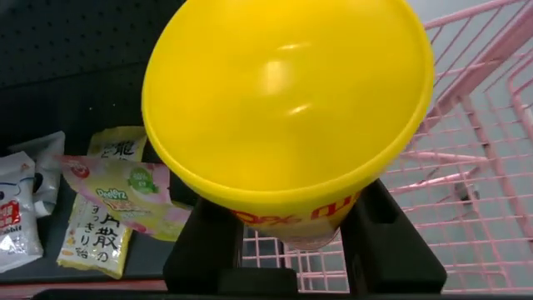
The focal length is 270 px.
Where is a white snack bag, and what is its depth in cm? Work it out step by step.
Position in the image: (21, 249)
Opposite edges: (21, 152), (21, 265)
Span in the image = 265 - 152 = 113 px
True span ~ 20.8 cm
Distance = focal length * true span / span in the image = 270 * 20.8 / 113 = 49.7 cm
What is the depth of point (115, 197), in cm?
33.0
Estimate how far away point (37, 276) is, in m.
0.48
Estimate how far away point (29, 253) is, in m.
0.48
